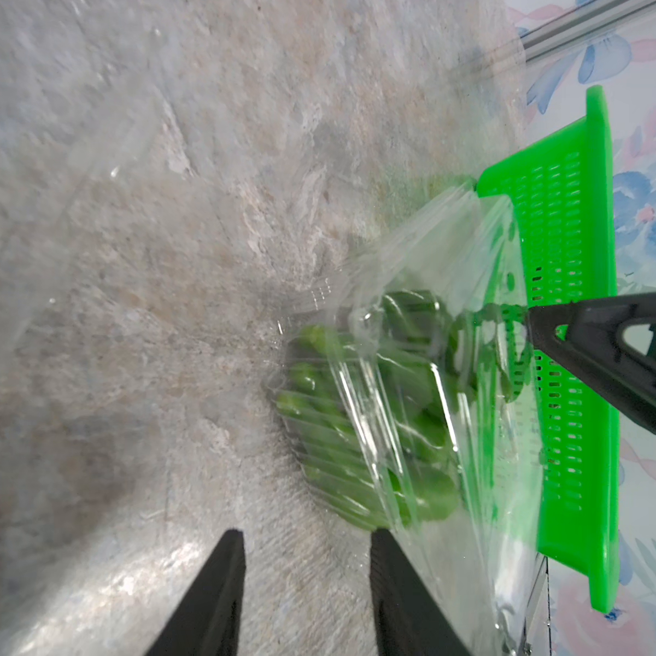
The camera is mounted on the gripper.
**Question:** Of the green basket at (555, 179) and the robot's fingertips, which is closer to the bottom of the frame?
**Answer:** The robot's fingertips.

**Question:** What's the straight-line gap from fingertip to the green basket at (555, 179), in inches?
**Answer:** 12.3 in.

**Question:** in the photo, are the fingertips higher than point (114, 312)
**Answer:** No.

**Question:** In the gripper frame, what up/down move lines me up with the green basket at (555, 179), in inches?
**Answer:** Up by 2.4 in.

